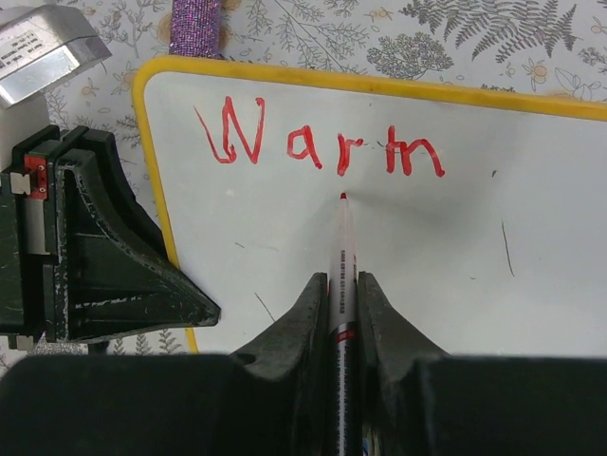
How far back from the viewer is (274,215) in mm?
212

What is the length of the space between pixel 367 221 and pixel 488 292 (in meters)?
0.07

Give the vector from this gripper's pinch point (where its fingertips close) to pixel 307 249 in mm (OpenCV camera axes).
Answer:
(-12, -9, 69)

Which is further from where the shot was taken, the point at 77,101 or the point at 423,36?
the point at 77,101

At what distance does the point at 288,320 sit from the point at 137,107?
0.15 m

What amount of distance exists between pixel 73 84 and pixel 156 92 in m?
0.27

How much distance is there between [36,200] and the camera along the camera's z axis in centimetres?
19.7

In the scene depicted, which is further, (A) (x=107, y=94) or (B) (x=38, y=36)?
(A) (x=107, y=94)

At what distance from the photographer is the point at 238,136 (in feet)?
0.64

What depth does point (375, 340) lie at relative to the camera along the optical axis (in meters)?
0.09

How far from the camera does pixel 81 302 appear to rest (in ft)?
0.74

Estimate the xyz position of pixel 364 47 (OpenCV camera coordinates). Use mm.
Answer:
(56, -164, 368)

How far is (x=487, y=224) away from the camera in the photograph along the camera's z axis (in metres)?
0.18

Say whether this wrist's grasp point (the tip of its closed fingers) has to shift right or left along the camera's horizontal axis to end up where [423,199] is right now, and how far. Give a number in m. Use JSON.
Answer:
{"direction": "right", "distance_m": 0.041}

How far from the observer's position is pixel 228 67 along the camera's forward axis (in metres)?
0.18

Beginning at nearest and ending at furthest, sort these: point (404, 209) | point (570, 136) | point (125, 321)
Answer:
point (570, 136)
point (404, 209)
point (125, 321)

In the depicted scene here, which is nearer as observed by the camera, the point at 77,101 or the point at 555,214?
the point at 555,214

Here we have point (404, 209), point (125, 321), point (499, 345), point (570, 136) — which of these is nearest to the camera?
point (570, 136)

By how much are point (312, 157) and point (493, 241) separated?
9.4 centimetres

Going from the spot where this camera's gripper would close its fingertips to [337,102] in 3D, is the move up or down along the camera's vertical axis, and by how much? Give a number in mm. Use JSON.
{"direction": "up", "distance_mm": 73}

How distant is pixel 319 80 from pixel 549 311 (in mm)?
157

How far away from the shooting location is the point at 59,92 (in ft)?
1.33

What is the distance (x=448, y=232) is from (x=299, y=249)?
7.7 centimetres

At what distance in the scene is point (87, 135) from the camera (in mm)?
229

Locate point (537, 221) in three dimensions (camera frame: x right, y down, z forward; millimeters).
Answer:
(106, -3, 175)

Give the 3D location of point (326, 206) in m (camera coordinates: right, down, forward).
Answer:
(0.012, -0.010, 0.201)

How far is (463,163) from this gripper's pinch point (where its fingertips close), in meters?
0.08
